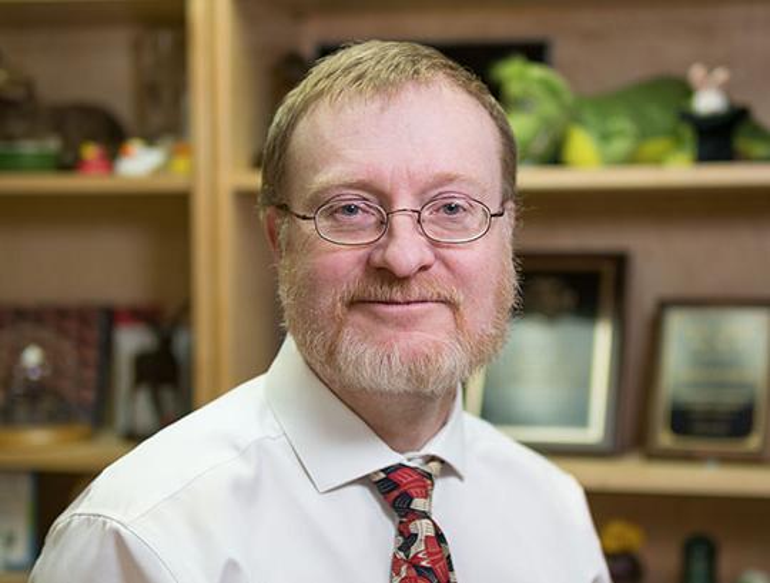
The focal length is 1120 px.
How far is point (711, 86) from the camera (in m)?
2.000
